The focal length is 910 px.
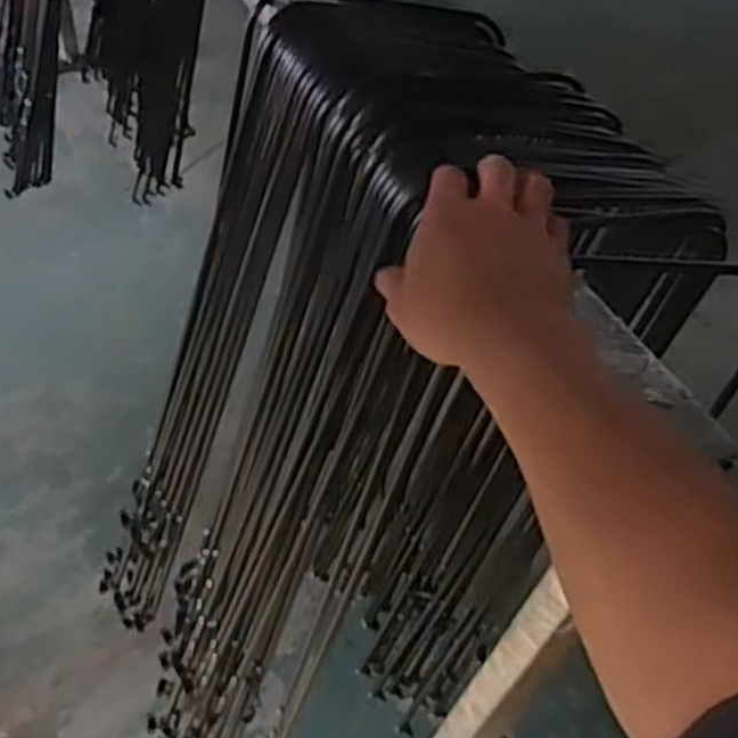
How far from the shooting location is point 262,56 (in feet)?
3.224

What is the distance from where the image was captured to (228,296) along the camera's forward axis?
1.059 m

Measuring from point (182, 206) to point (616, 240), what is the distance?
1.536m

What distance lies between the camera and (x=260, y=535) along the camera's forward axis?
1097mm

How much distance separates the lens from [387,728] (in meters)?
1.542

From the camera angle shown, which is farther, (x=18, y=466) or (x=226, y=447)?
(x=18, y=466)

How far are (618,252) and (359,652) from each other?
2.938 ft

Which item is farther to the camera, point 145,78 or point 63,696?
point 145,78

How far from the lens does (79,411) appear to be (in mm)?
2008

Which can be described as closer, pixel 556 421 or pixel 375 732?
pixel 556 421

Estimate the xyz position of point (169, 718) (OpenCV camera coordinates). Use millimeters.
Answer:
(-272, 472, 1234)

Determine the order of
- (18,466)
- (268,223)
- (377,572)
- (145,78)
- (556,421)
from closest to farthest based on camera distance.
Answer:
(556,421), (268,223), (377,572), (18,466), (145,78)

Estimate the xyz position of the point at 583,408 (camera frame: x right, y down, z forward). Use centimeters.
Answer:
(9.8, 1.8, 42.8)

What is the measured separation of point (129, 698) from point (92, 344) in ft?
2.838

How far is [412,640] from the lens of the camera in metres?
1.359

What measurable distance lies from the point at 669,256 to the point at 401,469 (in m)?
0.580

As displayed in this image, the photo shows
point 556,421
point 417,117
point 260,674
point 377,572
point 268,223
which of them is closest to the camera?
point 556,421

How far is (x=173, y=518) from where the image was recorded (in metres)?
1.232

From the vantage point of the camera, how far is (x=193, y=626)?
3.810ft

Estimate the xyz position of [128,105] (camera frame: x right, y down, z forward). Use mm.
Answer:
(-659, -723, 2437)

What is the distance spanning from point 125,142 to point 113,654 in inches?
57.42

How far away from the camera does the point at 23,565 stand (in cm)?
170.7

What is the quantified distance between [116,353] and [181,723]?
1.082 m
